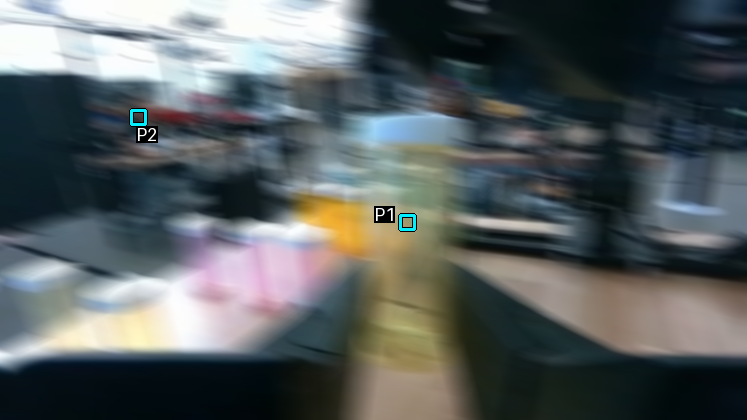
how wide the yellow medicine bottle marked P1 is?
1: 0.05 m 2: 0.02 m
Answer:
2
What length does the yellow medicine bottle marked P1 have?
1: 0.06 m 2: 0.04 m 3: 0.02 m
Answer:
1
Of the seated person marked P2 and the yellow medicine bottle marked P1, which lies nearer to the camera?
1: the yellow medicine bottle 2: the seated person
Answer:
1
